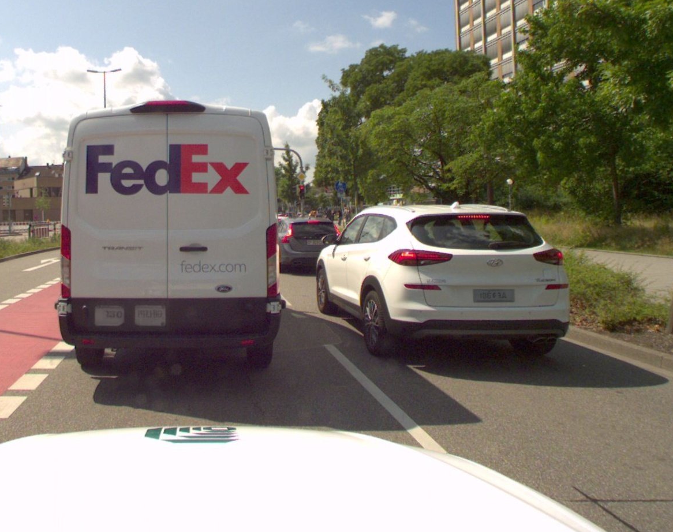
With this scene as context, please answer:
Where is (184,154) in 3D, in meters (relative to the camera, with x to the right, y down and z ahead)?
(-1.33, -0.95, 4.69)

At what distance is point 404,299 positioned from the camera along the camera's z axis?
600 cm

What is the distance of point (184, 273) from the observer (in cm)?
469

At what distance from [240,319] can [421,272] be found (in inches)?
79.0

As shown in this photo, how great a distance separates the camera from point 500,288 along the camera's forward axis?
608 centimetres

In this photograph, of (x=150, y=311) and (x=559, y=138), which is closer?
(x=150, y=311)

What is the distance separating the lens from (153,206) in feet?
15.2

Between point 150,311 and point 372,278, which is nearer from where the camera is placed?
point 150,311

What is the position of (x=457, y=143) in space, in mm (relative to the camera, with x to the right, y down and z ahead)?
(5838, -6413, 31610)

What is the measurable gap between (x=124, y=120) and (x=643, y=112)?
554 cm

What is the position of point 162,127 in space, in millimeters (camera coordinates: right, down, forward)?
(-1529, -1200, 4662)

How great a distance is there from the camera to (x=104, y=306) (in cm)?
457

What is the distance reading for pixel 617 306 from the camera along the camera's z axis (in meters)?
8.21

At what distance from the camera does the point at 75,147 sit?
4523 mm

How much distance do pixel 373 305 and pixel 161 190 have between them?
284 centimetres

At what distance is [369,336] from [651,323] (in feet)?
11.4

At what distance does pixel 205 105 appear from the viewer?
4.76 metres

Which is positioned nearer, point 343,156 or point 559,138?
point 559,138

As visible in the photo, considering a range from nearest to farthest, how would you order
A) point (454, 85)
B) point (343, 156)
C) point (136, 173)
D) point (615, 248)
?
point (136, 173) → point (615, 248) → point (343, 156) → point (454, 85)

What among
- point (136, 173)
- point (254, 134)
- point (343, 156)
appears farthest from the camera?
point (343, 156)

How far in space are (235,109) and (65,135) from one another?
1.53 m

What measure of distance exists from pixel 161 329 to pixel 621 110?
18.8ft

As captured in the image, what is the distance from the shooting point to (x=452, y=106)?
30600 mm
